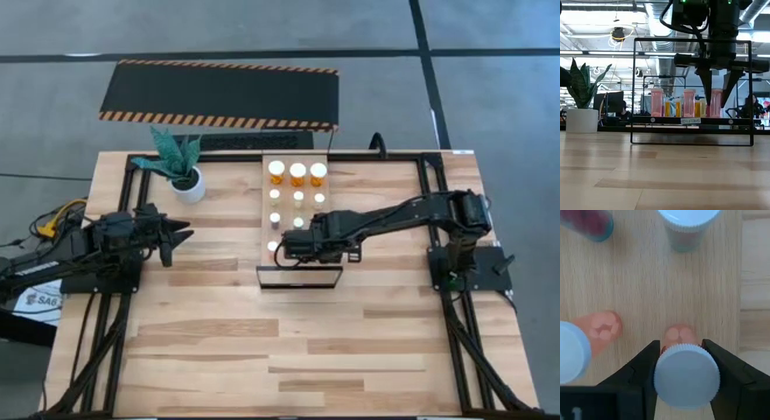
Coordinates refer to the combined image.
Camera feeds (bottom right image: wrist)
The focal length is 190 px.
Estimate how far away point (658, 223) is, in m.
0.127
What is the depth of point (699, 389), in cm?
7.5
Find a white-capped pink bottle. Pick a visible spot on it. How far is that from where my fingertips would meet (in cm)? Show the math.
Where the fingertips would meet: pixel (680, 348), depth ~ 10.9 cm
White-capped pink bottle: pixel (686, 375), depth ~ 7.4 cm
Ahead = object depth - fingertip depth = 7.4 - 10.9 = -3.5 cm
Right of the fingertips ~ -0.1 cm
Down from the fingertips ~ 0.5 cm
Straight-line distance = sqrt(ahead**2 + right**2 + down**2) = sqrt((-3.5)**2 + (-0.1)**2 + 0.5**2) = 3.5 cm
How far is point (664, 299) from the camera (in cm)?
13.6
